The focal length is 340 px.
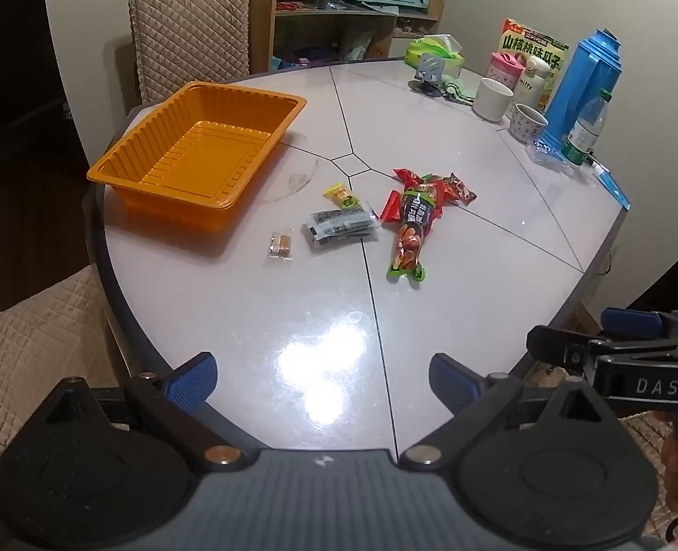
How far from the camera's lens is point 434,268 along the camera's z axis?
0.416 meters

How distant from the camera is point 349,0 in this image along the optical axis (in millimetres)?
1103

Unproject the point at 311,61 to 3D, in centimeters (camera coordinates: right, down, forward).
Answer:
(-11.3, -94.1, 129.4)

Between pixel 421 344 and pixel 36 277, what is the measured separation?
153.6cm

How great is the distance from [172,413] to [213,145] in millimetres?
501

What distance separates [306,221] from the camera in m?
0.403

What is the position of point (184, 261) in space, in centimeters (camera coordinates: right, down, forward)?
(-17.5, -1.6, 36.4)

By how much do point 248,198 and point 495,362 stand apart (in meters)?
0.367

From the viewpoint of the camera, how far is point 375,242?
424mm

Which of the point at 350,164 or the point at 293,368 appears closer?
the point at 293,368

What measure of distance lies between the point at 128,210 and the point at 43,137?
2.232 meters

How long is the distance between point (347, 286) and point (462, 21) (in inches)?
61.35

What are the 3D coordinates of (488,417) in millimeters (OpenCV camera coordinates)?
(36, 34, 71)

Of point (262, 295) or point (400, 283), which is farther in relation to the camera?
point (400, 283)

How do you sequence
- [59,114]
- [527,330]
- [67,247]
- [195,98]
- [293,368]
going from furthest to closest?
[59,114] > [67,247] > [195,98] > [527,330] > [293,368]

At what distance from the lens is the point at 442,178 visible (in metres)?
0.486

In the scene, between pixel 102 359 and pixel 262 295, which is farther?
pixel 102 359

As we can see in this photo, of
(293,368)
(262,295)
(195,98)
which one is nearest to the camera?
(293,368)

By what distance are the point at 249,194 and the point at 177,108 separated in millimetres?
211

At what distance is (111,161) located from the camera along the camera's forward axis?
35.9 centimetres

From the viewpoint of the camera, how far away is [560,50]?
0.638 meters

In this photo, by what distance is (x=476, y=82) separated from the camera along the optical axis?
2.861 feet

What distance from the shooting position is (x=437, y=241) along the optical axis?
0.443 meters
